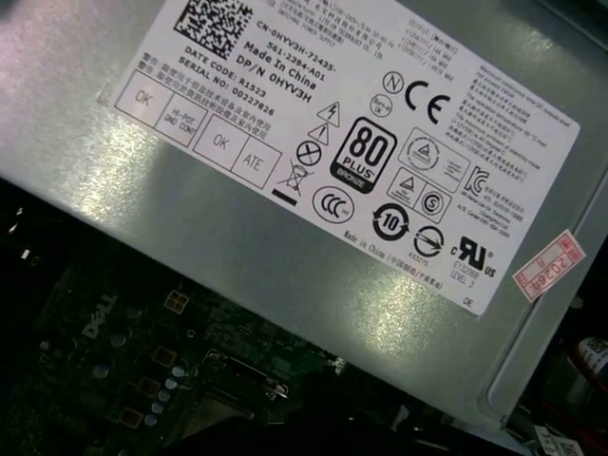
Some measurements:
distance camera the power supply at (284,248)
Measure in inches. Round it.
The power supply at (284,248) sits about 3 inches away.
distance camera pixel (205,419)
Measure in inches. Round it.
Pixel (205,419) sits about 8 inches away.
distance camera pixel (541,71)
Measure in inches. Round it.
Pixel (541,71) sits about 3 inches away.
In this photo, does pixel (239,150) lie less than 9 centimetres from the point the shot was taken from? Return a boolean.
true
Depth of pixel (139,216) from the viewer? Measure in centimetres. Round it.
Roughly 6 centimetres from the viewpoint.
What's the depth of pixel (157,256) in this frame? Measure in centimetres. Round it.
Roughly 6 centimetres from the viewpoint.
